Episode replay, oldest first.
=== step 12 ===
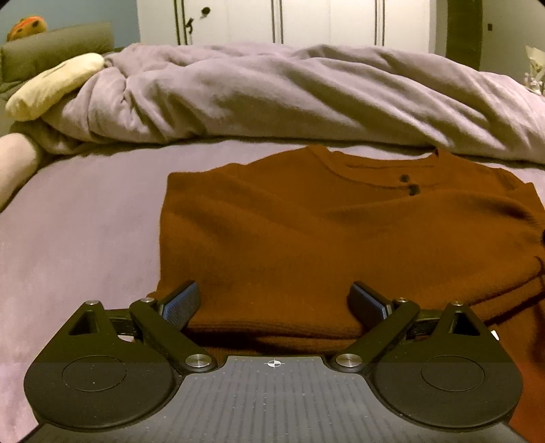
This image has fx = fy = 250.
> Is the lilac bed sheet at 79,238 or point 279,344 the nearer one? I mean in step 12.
point 279,344
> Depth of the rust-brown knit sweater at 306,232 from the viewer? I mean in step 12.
19.3 cm
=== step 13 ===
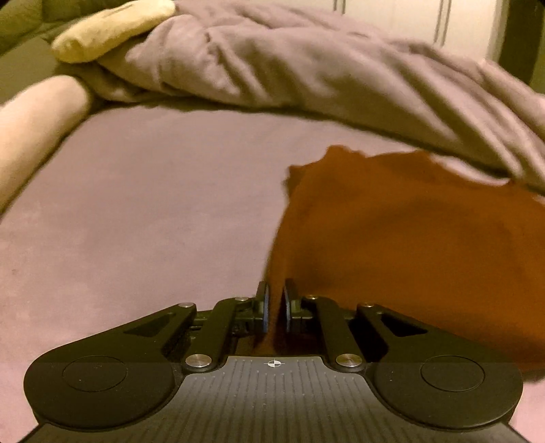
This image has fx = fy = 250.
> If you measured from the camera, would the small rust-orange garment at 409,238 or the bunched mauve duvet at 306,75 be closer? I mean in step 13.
the small rust-orange garment
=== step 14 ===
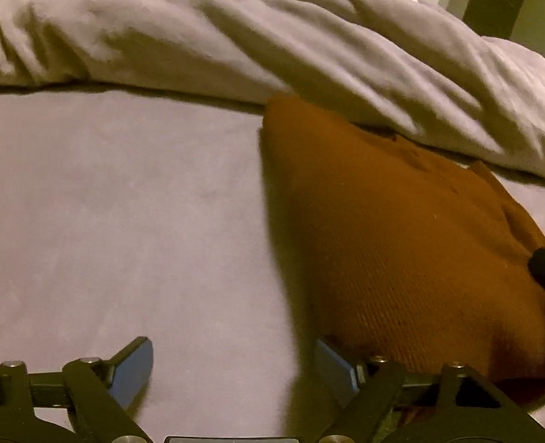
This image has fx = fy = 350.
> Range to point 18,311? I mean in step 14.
16.0 cm
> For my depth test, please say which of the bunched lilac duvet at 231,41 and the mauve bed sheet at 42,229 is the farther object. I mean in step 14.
the bunched lilac duvet
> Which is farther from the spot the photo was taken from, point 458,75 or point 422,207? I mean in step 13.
point 458,75
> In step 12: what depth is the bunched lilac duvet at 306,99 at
32.6 cm
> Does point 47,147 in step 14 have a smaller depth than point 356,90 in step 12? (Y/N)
Y
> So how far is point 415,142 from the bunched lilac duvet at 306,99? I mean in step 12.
17.1 cm
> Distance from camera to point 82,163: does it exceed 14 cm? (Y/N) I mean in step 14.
Y
